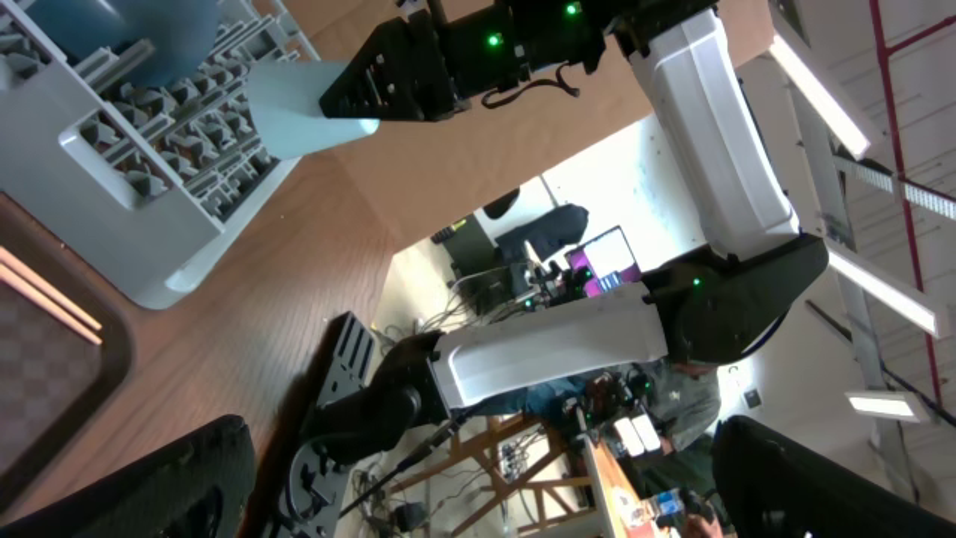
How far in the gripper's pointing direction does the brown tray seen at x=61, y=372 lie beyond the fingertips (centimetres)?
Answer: 17.6
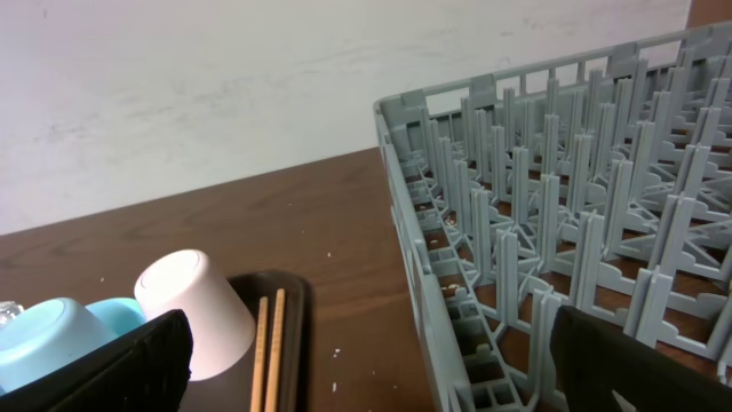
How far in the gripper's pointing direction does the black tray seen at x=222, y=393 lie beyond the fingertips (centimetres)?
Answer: 12.1
